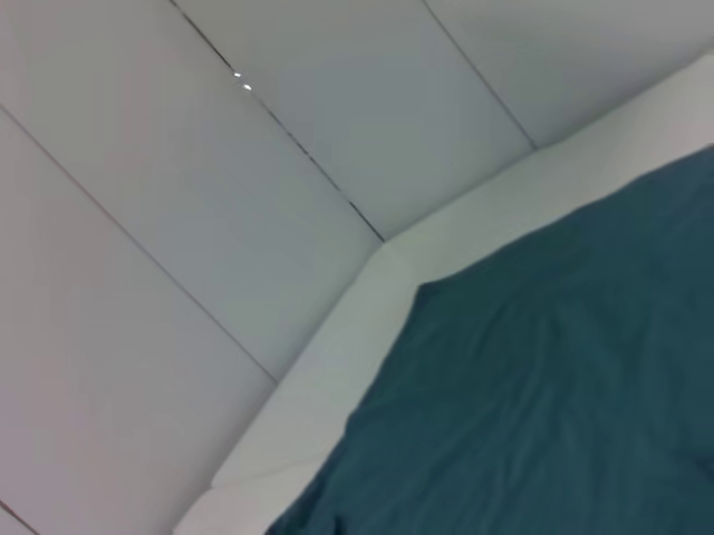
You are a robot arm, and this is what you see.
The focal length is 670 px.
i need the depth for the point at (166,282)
1060 millimetres
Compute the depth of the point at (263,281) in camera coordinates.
1165 millimetres
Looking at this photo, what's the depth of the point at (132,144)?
1071 millimetres
